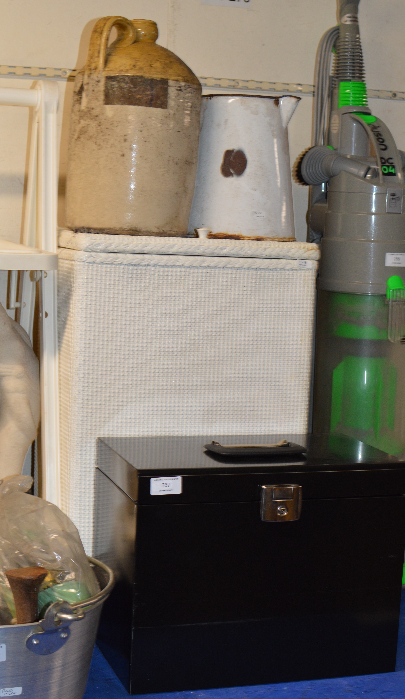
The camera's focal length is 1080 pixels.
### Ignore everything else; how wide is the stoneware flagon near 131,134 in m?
roughly 0.20 meters

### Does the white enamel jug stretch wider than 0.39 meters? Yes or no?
no

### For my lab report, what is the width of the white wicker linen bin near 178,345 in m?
roughly 0.46 meters

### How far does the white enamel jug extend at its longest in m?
roughly 0.24 meters

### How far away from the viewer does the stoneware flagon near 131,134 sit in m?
roughly 1.72 meters

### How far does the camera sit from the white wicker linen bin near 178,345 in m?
roughly 1.76 meters

